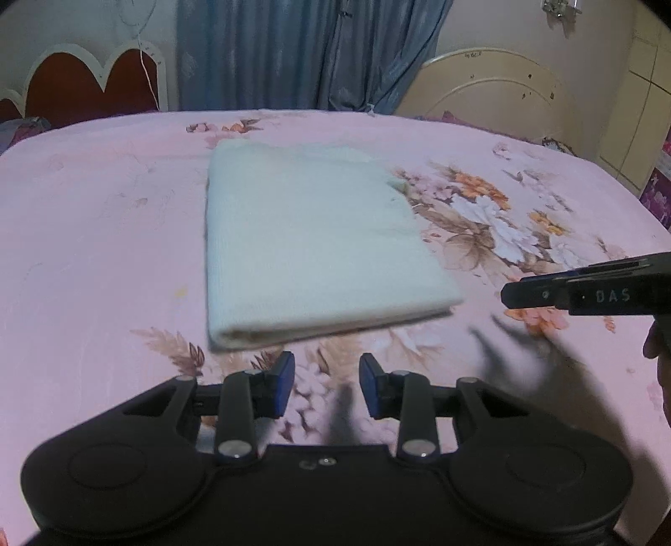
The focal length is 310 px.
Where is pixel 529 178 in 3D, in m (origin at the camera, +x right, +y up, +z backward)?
(0.391, 0.210, -0.491)

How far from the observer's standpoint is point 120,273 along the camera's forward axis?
0.219m

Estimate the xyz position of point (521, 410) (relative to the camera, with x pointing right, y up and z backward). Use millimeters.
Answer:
(56, -36, -73)

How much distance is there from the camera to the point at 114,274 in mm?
218

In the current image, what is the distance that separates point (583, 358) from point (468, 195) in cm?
26.6

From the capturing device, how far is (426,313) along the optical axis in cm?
22.8

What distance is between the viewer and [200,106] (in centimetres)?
132.9

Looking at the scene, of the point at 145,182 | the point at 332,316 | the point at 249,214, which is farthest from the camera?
the point at 145,182

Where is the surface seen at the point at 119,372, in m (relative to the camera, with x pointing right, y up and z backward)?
(-0.136, -0.056, -0.163)

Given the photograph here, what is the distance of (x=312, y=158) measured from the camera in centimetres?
32.8

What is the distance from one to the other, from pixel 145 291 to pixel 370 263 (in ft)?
0.574

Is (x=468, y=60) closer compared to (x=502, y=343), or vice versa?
(x=502, y=343)

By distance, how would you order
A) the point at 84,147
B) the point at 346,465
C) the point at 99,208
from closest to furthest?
the point at 346,465, the point at 99,208, the point at 84,147

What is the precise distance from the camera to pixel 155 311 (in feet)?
0.660

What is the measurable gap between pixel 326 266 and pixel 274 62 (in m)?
1.533

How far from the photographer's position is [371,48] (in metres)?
1.275

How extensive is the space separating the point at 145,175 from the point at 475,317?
401mm

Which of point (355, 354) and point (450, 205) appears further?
point (450, 205)

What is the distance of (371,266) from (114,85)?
71.11 inches

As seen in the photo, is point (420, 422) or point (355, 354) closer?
point (420, 422)

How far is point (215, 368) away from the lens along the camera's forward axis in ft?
0.589

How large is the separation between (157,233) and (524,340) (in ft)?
1.120

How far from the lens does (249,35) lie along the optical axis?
1.115m
